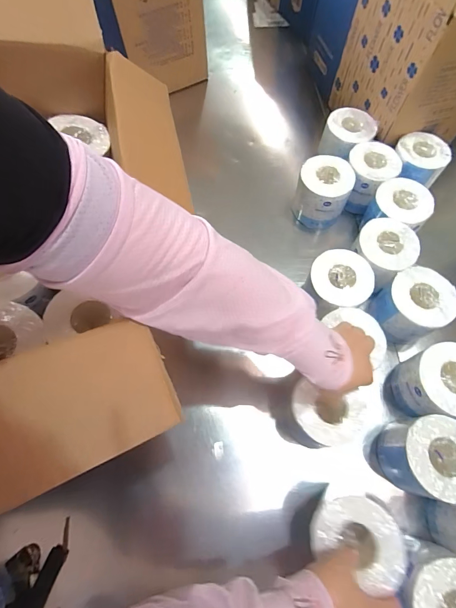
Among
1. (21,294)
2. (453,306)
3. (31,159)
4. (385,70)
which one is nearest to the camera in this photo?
(31,159)

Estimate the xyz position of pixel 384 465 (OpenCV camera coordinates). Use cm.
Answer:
(23.5, 23.7, 54.3)

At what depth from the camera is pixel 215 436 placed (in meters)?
0.573

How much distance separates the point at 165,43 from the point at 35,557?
0.995m

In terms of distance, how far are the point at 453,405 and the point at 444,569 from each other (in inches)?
7.11

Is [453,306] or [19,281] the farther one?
[453,306]

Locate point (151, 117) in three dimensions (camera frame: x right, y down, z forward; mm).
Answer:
(-127, -314, 539)

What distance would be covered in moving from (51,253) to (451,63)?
68.0 centimetres

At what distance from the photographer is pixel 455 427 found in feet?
1.521

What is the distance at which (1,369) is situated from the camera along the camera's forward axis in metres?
0.267

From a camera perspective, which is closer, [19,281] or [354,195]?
[19,281]

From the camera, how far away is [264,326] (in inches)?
12.68

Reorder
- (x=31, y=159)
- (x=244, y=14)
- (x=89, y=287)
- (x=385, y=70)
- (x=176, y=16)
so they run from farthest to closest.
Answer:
(x=244, y=14)
(x=176, y=16)
(x=385, y=70)
(x=89, y=287)
(x=31, y=159)

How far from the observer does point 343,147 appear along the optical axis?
65.8cm

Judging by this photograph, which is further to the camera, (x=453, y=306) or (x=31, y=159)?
(x=453, y=306)

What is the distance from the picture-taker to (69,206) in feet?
0.649

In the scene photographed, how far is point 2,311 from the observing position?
0.381 metres

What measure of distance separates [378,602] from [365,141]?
0.696 m

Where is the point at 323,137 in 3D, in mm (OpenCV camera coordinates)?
(202, -359, 689)

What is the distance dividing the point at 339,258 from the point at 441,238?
0.477 m

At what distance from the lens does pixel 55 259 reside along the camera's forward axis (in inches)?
8.36

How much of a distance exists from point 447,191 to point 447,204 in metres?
0.032

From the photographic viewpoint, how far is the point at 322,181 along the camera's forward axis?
2.016ft
